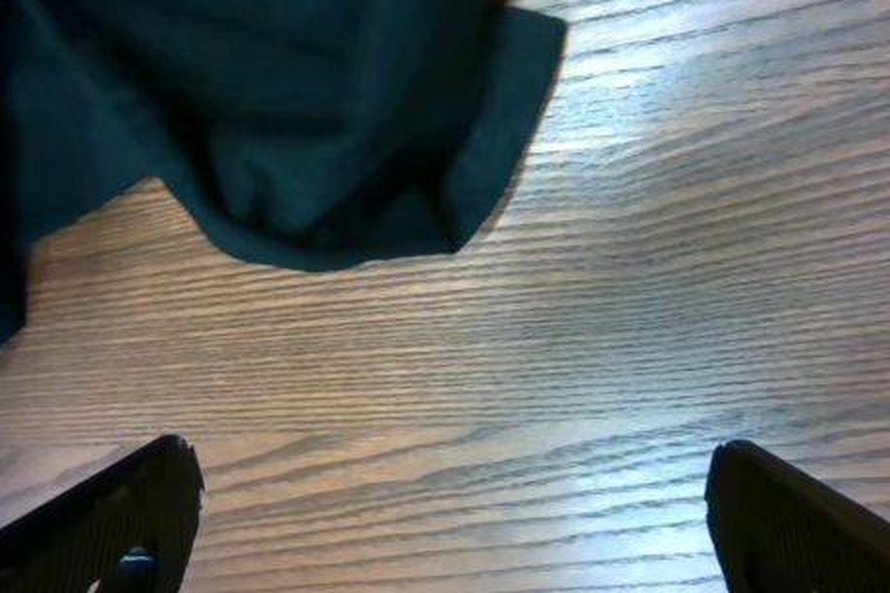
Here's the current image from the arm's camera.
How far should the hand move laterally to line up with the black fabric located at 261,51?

Just about 70 mm to the left.

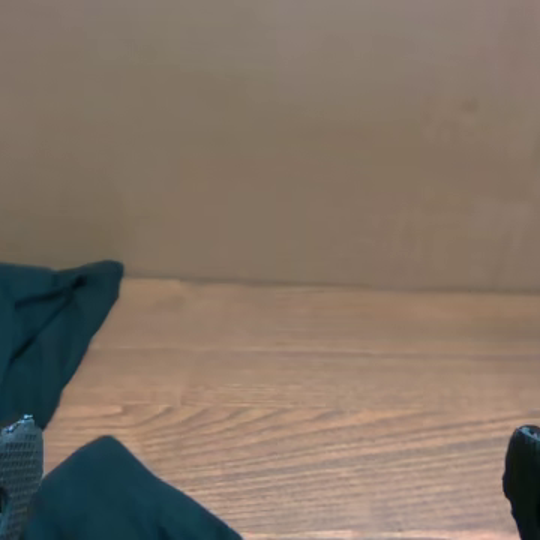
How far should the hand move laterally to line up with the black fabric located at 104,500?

Just about 105 mm to the left.

